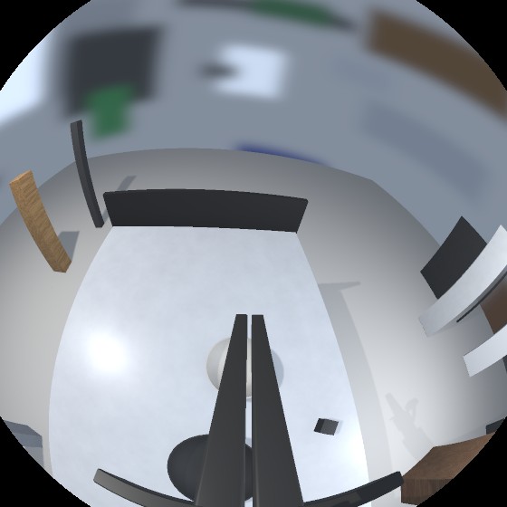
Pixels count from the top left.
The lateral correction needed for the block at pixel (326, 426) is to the right.
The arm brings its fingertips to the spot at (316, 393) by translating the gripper 5.9 inches to the right, 12.9 inches down and 5.3 inches forward.
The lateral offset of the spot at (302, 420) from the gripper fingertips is 4.4 inches to the right.
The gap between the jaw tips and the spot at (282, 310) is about 15.9 inches.
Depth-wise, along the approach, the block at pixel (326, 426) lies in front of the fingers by 1.8 inches.
